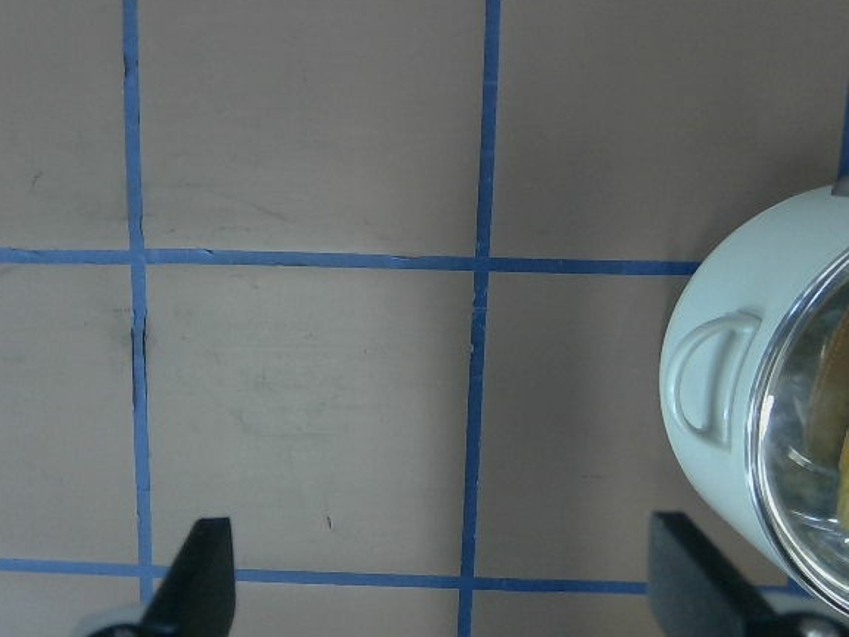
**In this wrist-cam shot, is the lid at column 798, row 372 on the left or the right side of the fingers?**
Right

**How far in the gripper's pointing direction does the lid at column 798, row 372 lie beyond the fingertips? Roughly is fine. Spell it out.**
One hundred eighty-six millimetres

